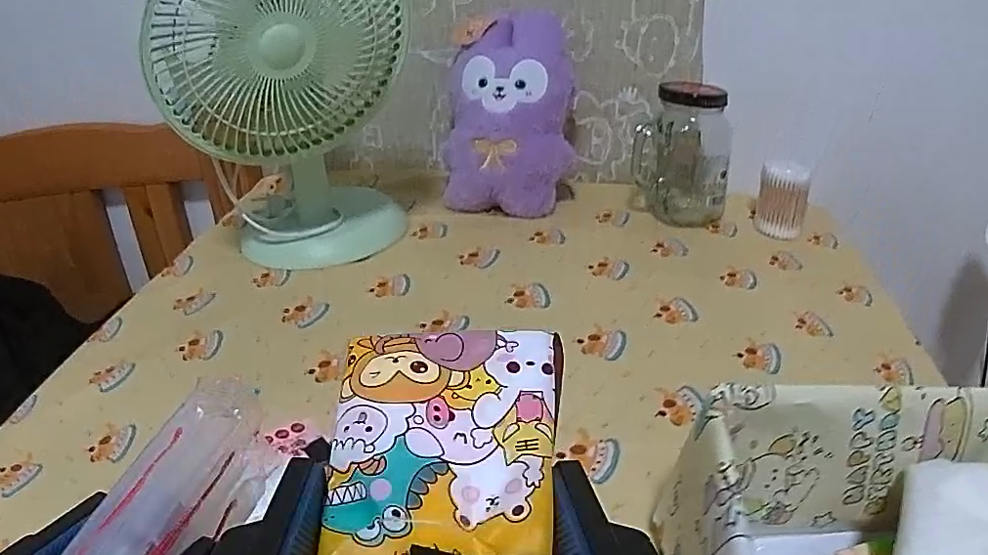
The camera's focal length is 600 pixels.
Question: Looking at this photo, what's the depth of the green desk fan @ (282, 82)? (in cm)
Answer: 42.6 centimeters

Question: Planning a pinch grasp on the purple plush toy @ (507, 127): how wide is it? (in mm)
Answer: 123 millimeters

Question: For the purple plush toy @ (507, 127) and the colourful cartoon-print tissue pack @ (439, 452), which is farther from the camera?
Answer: The purple plush toy

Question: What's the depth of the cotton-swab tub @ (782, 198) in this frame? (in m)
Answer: 0.535 meters

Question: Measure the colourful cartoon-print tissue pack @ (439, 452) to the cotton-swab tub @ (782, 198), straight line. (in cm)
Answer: 57.1 centimeters

